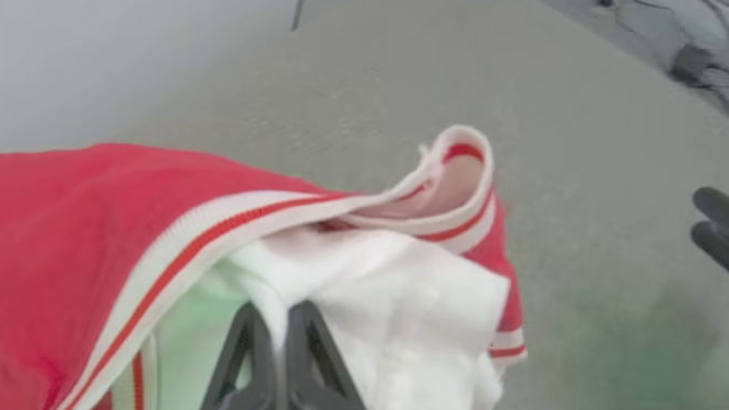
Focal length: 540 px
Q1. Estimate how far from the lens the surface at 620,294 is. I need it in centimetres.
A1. The depth is 38.9 cm.

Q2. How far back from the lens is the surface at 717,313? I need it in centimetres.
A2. Looks like 41.8 cm.

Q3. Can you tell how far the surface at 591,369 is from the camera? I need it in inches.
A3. The surface at 591,369 sits about 13.5 in away.

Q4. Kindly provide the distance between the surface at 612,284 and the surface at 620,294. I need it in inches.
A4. ~0.3 in

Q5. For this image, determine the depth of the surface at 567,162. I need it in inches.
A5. It's 18.4 in away.

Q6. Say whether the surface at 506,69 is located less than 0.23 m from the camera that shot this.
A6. no

